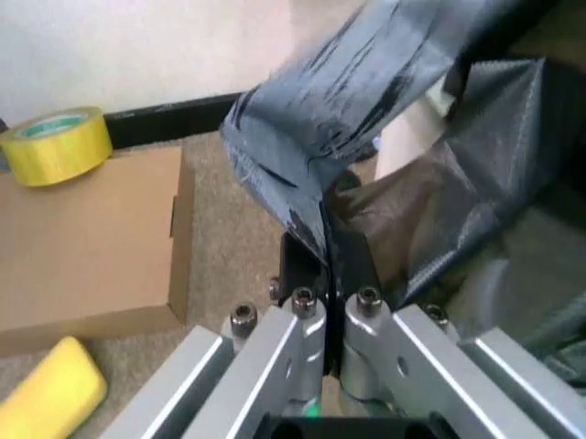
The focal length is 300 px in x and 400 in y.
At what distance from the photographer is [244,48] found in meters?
0.437

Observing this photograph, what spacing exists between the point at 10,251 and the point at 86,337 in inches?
4.86

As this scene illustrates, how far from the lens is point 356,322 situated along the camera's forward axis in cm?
8.9

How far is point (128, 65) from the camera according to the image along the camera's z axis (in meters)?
0.427

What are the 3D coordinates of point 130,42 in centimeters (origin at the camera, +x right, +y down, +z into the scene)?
(-22.6, -19.1, 40.7)

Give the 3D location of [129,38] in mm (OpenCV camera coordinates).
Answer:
(-225, -193, 403)

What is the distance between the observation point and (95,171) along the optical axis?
403mm

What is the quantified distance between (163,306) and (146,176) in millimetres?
151

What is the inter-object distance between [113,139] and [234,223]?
0.245 metres

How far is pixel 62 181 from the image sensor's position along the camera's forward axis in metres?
0.396

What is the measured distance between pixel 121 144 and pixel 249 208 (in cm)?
24.5

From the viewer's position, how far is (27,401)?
30.2 cm

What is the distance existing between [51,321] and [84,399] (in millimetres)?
72

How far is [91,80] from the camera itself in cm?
43.1

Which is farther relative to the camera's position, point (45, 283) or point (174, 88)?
point (174, 88)

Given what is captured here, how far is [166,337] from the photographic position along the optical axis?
1.181 ft

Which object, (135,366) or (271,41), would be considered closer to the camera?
(135,366)

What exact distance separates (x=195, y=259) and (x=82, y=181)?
6.72 inches

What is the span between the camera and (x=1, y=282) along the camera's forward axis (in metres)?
0.333

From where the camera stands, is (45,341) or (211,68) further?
(211,68)

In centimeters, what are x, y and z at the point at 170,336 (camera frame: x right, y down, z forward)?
(-14.9, 10.3, 36.1)
